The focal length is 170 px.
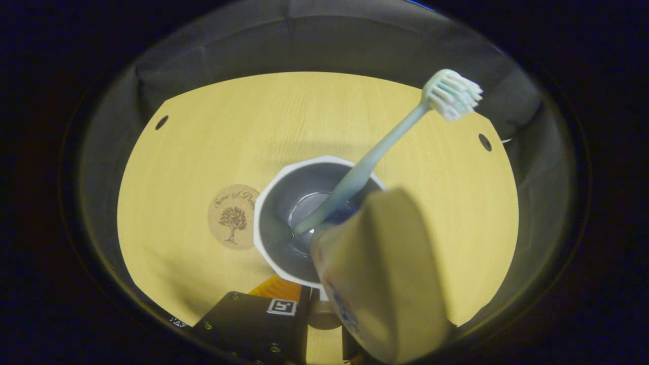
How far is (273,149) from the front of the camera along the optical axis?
8.34 inches

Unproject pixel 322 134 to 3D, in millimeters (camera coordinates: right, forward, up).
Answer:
(-4, 222, 86)

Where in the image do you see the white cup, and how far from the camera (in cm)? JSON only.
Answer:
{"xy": [268, 203], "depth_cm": 8.7}

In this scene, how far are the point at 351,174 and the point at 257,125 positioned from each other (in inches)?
8.28

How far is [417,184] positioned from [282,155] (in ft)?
0.624

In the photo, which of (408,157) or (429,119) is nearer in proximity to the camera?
(408,157)

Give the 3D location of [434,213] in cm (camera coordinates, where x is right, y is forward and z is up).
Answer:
(15.2, 18.8, -4.2)

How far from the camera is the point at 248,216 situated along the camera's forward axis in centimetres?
18.2

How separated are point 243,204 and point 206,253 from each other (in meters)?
0.104

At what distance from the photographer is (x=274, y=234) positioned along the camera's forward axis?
0.301 feet

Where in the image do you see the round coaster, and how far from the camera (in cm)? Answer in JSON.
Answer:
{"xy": [234, 216], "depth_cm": 18.0}

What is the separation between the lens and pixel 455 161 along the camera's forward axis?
8.41 inches

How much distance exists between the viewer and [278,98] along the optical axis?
24.6 cm

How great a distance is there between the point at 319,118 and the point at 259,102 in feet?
0.409

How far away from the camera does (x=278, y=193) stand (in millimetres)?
94

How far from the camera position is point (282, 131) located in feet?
0.727

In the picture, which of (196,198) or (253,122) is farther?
(253,122)

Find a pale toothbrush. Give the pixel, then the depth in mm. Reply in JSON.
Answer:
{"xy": [375, 152], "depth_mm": 78}

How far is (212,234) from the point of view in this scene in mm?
172

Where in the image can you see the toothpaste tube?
[380, 274]

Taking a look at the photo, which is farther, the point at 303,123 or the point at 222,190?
the point at 303,123
